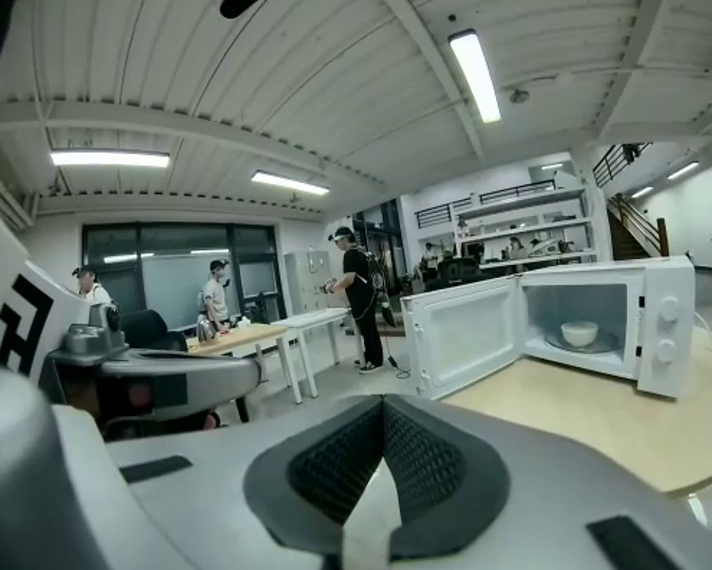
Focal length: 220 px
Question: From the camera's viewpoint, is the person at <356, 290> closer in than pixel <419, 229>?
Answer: yes

